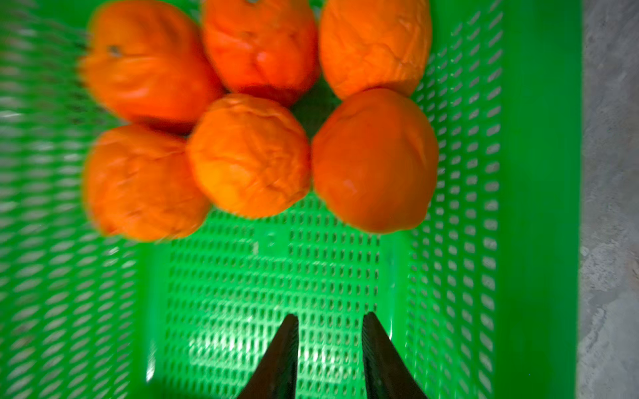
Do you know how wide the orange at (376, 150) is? ~65 millimetres
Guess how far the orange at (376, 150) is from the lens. ~106 millimetres
